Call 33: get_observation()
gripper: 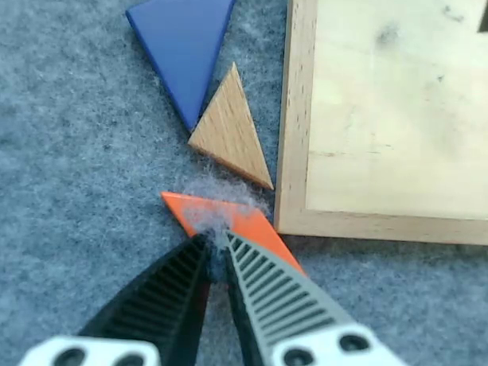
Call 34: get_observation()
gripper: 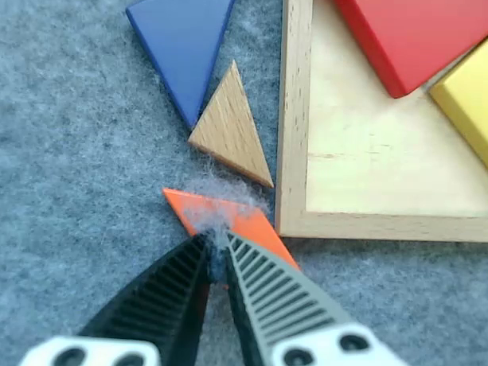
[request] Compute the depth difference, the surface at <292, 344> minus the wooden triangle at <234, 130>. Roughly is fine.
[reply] approx. -0.05 m
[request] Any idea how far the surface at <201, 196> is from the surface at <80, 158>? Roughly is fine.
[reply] approx. 0.04 m
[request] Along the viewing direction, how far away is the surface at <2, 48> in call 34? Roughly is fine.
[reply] approx. 0.12 m
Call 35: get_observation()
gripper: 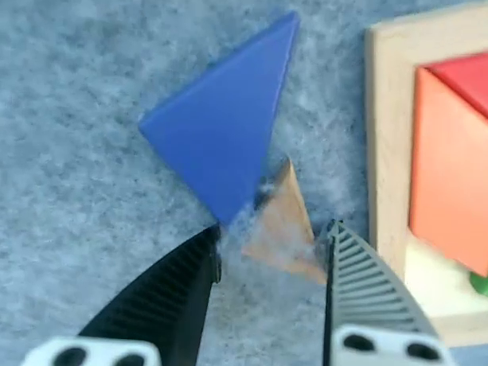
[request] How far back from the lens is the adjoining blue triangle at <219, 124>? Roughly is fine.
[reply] approx. 0.09 m
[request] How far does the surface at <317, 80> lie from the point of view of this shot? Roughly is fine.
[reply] approx. 0.09 m
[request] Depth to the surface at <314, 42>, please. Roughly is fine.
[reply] approx. 0.09 m
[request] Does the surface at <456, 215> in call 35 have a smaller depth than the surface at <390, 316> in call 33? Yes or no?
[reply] yes
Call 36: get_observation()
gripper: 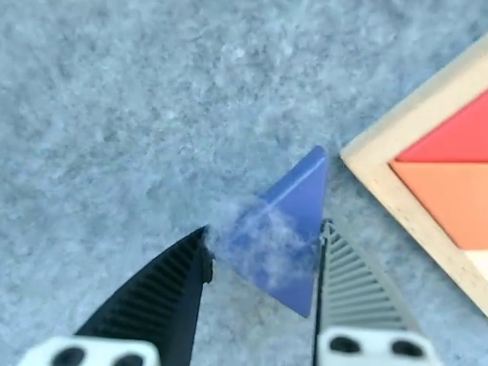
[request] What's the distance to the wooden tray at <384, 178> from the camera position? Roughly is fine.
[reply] approx. 0.11 m
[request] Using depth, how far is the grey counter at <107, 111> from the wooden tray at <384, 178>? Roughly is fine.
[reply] approx. 0.09 m
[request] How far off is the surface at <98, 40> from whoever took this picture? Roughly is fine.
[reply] approx. 0.10 m
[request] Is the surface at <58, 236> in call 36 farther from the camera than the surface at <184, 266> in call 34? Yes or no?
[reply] yes
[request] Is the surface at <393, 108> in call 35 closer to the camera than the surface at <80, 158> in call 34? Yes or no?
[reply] yes
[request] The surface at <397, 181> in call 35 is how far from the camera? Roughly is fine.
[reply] approx. 0.10 m
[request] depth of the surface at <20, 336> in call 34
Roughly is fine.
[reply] approx. 0.12 m
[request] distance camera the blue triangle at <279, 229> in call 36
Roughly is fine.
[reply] approx. 0.12 m
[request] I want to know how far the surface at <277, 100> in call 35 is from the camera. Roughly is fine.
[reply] approx. 0.09 m
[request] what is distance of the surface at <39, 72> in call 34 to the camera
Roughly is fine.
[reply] approx. 0.13 m
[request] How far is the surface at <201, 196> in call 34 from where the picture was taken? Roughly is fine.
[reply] approx. 0.13 m
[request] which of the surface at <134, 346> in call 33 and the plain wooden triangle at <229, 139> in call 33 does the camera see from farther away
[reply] the plain wooden triangle at <229, 139> in call 33
